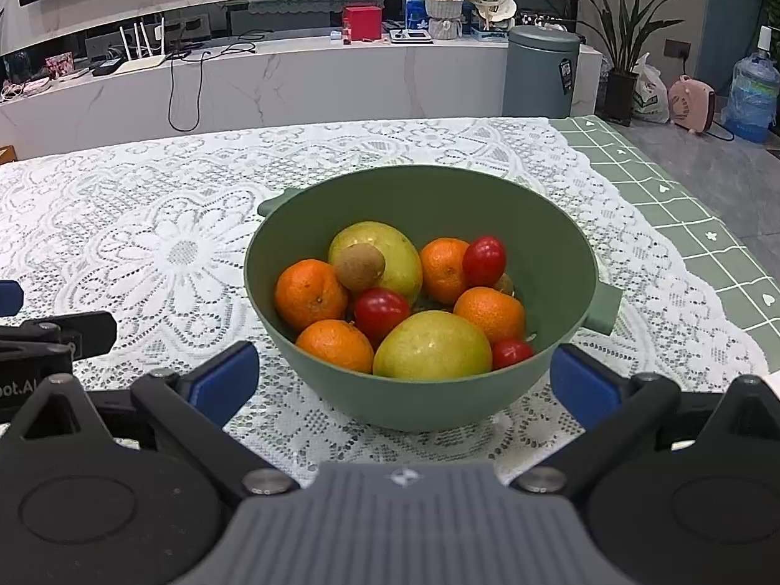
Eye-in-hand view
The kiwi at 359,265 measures 30mm across.
